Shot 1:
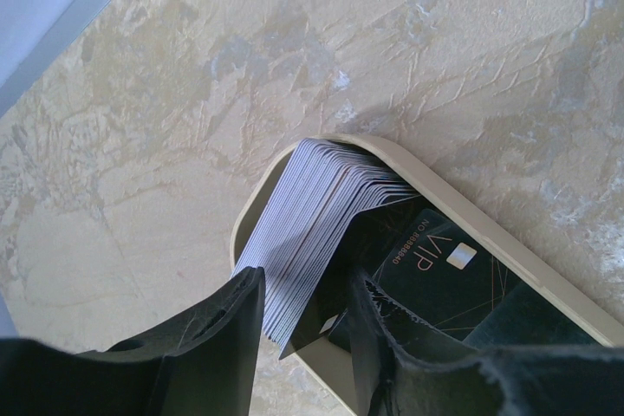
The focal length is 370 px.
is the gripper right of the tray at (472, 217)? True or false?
False
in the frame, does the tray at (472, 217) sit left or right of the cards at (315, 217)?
right
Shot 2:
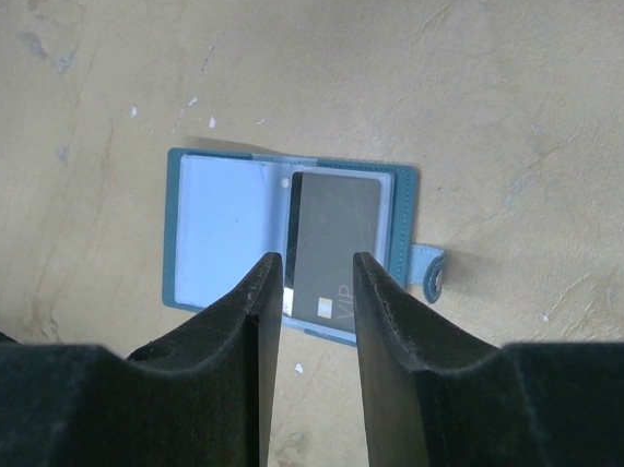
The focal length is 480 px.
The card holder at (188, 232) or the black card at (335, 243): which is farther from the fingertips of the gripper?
card holder
